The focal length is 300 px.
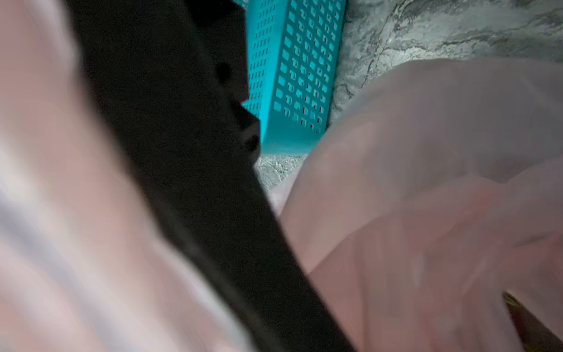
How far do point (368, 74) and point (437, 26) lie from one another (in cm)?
7.1

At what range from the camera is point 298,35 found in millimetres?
277

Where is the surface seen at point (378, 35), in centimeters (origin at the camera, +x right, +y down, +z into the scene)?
(9.9, -13.1, 30.2)

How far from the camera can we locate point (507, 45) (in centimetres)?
20.8

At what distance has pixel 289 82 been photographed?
10.67 inches

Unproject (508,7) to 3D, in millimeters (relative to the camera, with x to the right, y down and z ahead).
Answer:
(169, -116, 213)

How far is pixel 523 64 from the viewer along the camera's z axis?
0.188 meters

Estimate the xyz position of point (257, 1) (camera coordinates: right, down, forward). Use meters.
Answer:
(-0.034, -0.251, 0.492)

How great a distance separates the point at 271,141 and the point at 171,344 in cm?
22.0

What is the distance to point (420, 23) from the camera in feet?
0.879

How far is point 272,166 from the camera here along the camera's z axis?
0.397 m

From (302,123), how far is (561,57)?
7.82 inches

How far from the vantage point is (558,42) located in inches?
7.29

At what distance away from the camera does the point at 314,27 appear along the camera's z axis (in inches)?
11.60

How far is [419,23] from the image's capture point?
269 mm

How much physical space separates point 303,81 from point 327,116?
0.182 ft
